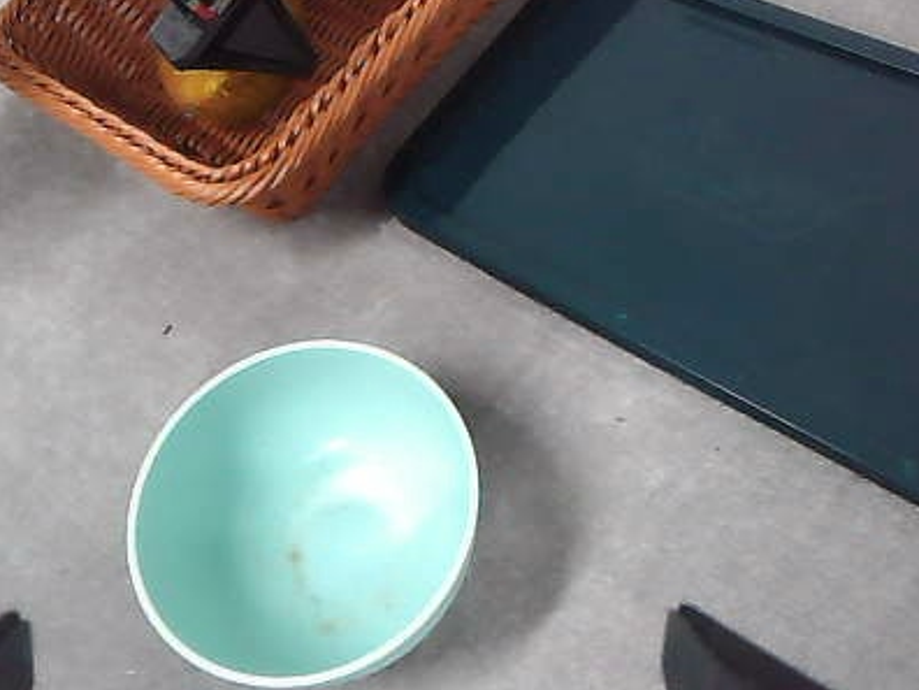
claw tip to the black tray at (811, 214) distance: 333 millimetres
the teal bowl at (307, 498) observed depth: 399 millimetres
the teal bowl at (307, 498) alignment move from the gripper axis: Left 16 millimetres, down 110 millimetres
